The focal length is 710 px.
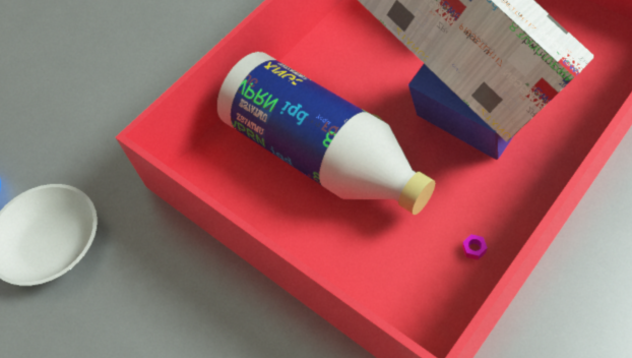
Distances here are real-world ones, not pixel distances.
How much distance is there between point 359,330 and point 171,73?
1.058 feet

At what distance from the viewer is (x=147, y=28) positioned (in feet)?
2.321

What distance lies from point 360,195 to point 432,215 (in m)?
0.064

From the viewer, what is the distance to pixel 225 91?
1.887 ft

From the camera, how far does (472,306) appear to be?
51.9 centimetres

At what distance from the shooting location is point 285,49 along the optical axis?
25.97 inches

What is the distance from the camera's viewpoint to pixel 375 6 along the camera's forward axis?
54.2cm

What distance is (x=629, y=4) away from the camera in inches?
24.84

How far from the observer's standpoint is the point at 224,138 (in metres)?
0.624

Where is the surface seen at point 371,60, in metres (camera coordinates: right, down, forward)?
(0.051, -0.110, 0.651)

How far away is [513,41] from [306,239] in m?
0.219

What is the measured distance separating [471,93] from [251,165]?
19.7 cm

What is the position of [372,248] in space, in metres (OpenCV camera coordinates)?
(0.044, 0.054, 0.553)

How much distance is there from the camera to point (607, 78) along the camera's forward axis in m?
0.610

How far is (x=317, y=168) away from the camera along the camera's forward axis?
54.1cm

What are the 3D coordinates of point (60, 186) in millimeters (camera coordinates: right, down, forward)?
(-212, 6, 598)

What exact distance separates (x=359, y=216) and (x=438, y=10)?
173 millimetres
